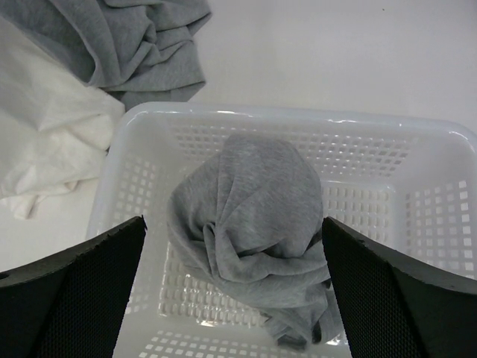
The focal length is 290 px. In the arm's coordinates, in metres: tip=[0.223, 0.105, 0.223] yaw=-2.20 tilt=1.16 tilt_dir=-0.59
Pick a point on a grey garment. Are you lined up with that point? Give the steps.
Grey garment: pixel (246, 214)
Spot straight below the gripper: (243, 237)
Error right in the picture ~ 0.002 m
Error up in the picture ~ 0.018 m
Picture right, in the arm's axes = (cos(yaw), sin(yaw)) = (cos(-2.20), sin(-2.20)) = (-0.589, -0.808)
Picture up, in the arm's axes = (-sin(yaw), cos(yaw)) = (0.808, -0.589)
Move = error right * picture right + error up * picture up = 0.002 * (-0.589, -0.808) + 0.018 * (0.808, -0.589) = (0.013, -0.012) m
Target = tip + move = (0.223, 0.105) + (0.013, -0.012) = (0.236, 0.093) m
Length of the move = sqrt(0.013**2 + (-0.012)**2) = 0.018 m
Lined up (within 0.02 m)? 0.018 < 0.02, so yes
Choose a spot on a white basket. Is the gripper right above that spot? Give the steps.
White basket: pixel (398, 175)
Spot straight below the gripper: (243, 237)
Error right in the picture ~ 0.169 m
Error up in the picture ~ 0.077 m
Picture right, in the arm's axes = (cos(yaw), sin(yaw)) = (cos(-2.20), sin(-2.20)) = (-0.589, -0.808)
Picture up, in the arm's axes = (-sin(yaw), cos(yaw)) = (0.808, -0.589)
Move = error right * picture right + error up * picture up = 0.169 * (-0.589, -0.808) + 0.077 * (0.808, -0.589) = (-0.037, -0.182) m
Target = tip + move = (0.223, 0.105) + (-0.037, -0.182) = (0.186, -0.077) m
Length of the move = sqrt((-0.037)**2 + (-0.182)**2) = 0.186 m
Lined up (within 0.02 m)? 0.186 >= 0.02, so no
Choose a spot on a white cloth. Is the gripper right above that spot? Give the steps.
White cloth: pixel (58, 122)
Spot straight below the gripper: (243, 237)
Error right in the picture ~ -0.225 m
Error up in the picture ~ 0.143 m
Picture right, in the arm's axes = (cos(yaw), sin(yaw)) = (cos(-2.20), sin(-2.20)) = (-0.589, -0.808)
Picture up, in the arm's axes = (-sin(yaw), cos(yaw)) = (0.808, -0.589)
Move = error right * picture right + error up * picture up = -0.225 * (-0.589, -0.808) + 0.143 * (0.808, -0.589) = (0.248, 0.098) m
Target = tip + move = (0.223, 0.105) + (0.248, 0.098) = (0.471, 0.203) m
Length of the move = sqrt(0.248**2 + 0.098**2) = 0.267 m
Lined up (within 0.02 m)? 0.267 >= 0.02, so no
